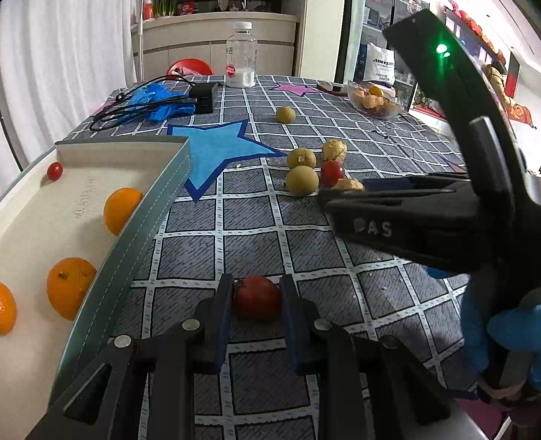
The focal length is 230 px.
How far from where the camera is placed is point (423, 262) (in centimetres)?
6.8

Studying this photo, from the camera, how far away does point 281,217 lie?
16.9 centimetres

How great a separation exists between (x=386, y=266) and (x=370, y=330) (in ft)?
0.169

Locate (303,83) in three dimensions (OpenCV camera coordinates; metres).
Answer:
(0.090, -0.356, 0.512)

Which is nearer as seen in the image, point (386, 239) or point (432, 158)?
point (386, 239)

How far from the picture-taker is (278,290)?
11.3 cm

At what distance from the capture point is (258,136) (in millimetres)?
262

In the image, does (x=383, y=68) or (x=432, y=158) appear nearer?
(x=432, y=158)

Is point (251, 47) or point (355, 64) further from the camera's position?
point (355, 64)

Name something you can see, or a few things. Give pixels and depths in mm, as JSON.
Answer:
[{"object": "grey checked tablecloth", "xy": [247, 239], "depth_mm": 152}, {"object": "white rectangular tray", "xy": [143, 232], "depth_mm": 127}]

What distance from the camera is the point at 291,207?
17.8 cm

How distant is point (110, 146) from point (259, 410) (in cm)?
25.7

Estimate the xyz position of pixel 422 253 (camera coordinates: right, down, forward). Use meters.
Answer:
(0.055, 0.011, 0.068)

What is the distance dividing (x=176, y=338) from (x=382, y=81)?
195.5 cm

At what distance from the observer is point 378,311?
0.122m

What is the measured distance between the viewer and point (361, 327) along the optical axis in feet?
0.374

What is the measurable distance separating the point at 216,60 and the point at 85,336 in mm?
1624

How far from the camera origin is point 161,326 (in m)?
0.104
